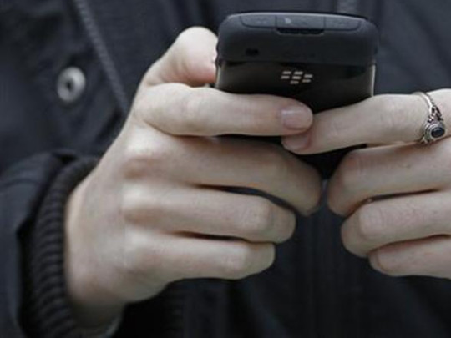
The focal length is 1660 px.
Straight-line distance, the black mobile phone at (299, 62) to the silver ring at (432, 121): 0.067 m.
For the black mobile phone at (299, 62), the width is 0.059 m.
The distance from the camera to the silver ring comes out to 0.654 m.
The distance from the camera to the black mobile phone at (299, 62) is 0.618 m.
